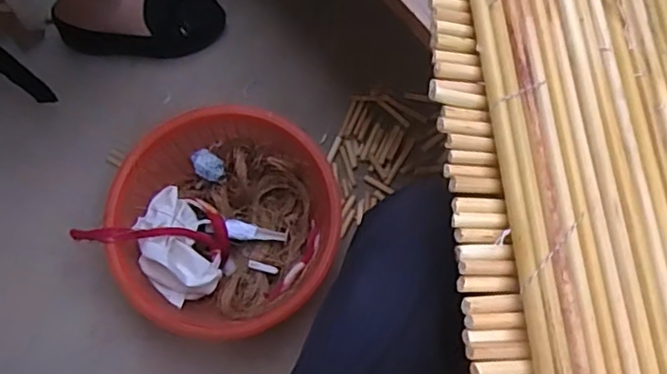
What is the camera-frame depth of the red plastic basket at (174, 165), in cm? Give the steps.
Edge pixels: (102, 221), (341, 221)
Physical size across the view ≈ 29.0 cm
Size in the image = 341 - 102 = 239 px
Focal length ≈ 620 px
Depth = focal length × physical size / size in the image = 620 × 29.0 / 239 = 75.2 cm
